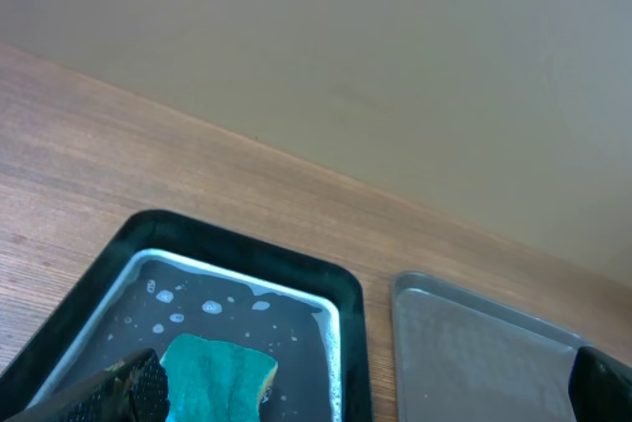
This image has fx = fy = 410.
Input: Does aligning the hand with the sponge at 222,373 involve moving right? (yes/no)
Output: no
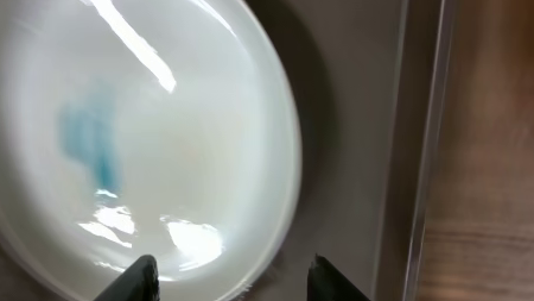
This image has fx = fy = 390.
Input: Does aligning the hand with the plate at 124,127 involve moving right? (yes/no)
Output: no
